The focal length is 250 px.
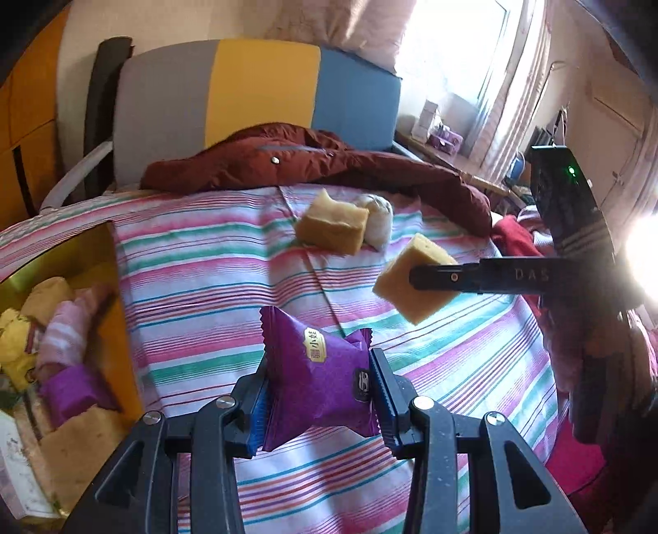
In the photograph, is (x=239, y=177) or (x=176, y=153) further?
(x=176, y=153)

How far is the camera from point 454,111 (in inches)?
44.55

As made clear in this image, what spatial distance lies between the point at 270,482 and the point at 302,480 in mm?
23

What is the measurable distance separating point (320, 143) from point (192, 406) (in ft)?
1.802

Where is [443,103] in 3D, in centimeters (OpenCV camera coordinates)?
(71.2, -108.8, 108.2)

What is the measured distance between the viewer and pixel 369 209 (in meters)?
0.292

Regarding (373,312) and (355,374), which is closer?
(355,374)

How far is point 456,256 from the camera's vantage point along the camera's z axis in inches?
15.77

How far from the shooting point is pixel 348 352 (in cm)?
10.5

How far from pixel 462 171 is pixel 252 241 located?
97.0 cm

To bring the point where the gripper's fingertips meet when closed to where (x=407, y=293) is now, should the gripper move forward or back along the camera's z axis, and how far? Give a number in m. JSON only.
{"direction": "forward", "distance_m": 0.069}

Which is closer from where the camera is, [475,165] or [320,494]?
[320,494]

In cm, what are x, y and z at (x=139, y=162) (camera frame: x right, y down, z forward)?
(-66.1, -44.8, 64.9)

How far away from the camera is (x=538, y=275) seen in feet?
0.323

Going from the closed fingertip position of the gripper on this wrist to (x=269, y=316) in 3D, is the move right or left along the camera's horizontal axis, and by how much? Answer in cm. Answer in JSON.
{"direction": "left", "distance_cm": 2.1}

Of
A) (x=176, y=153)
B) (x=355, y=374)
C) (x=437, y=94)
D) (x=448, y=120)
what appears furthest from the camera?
(x=448, y=120)

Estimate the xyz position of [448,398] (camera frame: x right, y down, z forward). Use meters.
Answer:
(0.119, 0.107, 0.204)

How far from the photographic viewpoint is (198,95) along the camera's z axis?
58.7 cm

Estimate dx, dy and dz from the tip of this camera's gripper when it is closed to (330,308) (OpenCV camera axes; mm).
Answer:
(7, -13, 118)

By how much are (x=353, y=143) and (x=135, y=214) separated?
2.791 ft

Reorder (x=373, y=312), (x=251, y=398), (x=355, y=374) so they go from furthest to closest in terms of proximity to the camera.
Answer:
(x=373, y=312), (x=355, y=374), (x=251, y=398)

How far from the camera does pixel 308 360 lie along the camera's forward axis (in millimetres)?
93

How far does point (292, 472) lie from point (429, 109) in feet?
4.480

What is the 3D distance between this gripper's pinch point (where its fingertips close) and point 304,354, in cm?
3.9

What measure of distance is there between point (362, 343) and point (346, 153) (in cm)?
42.1

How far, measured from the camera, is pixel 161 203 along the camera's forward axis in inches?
12.23

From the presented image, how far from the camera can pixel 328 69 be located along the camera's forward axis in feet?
2.192
